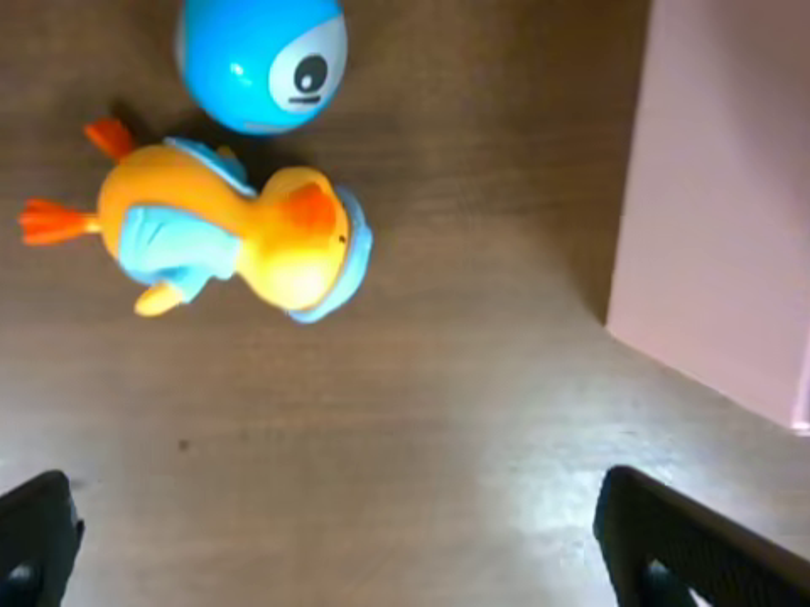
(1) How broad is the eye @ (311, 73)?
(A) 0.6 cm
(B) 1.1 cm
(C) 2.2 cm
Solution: C
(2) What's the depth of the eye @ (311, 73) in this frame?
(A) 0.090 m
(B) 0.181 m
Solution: B
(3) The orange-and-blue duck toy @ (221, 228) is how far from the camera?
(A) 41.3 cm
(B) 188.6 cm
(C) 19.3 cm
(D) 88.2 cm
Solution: C
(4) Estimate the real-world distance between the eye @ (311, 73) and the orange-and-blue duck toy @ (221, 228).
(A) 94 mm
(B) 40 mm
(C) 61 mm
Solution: C
